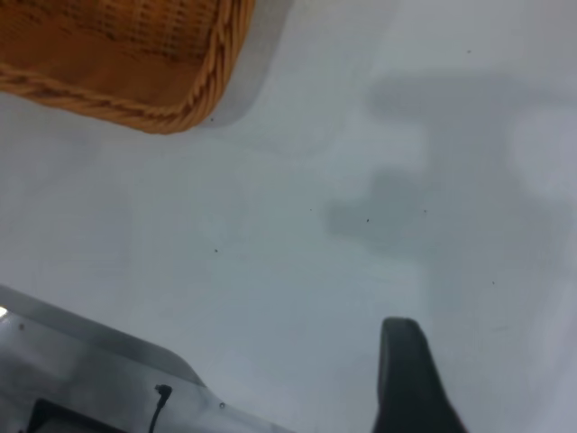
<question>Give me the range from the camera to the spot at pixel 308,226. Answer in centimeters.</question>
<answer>37.7 centimetres</answer>
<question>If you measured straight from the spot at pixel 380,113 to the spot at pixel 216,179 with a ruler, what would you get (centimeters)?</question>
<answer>11.9 centimetres</answer>
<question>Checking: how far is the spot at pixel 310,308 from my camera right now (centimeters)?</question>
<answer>38.8 centimetres</answer>
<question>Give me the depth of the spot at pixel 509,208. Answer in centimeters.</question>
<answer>35.9 centimetres</answer>
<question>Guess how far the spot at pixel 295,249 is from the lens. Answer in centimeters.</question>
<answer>38.1 centimetres</answer>
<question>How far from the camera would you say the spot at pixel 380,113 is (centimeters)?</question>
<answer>35.7 centimetres</answer>
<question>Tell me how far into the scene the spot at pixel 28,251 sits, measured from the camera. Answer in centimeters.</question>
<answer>40.5 centimetres</answer>
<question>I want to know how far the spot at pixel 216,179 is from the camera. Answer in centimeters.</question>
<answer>37.8 centimetres</answer>
